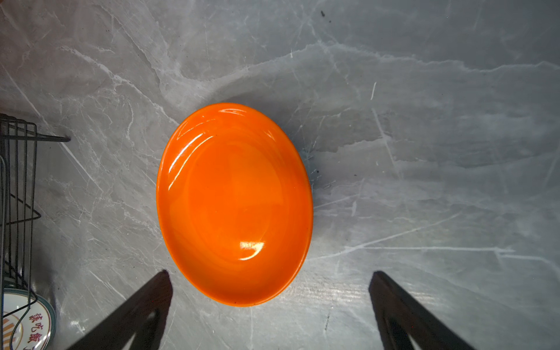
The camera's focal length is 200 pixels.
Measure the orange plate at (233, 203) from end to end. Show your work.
True span ~ 15.0 cm
Endpoints: (223, 103), (246, 306)
Apparent span = sqrt((246 - 223)**2 + (306 - 103)**2) = 204 px
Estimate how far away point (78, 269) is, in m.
0.29
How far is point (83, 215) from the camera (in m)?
0.28
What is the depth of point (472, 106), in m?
0.12
